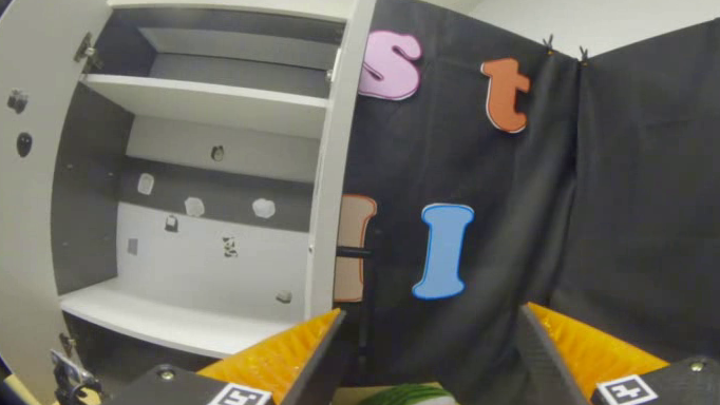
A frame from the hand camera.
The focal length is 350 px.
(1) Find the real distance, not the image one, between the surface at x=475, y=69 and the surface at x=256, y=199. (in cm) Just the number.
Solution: 72.8
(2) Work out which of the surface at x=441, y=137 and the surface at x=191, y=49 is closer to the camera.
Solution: surface at x=191, y=49
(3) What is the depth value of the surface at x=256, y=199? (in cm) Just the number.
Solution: 78.8
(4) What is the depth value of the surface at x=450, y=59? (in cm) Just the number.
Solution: 85.6
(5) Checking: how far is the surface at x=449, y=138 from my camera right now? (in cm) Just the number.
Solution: 86.4
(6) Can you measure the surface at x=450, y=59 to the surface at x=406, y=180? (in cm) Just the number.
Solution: 41.9
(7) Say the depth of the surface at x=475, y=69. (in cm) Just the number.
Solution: 86.7
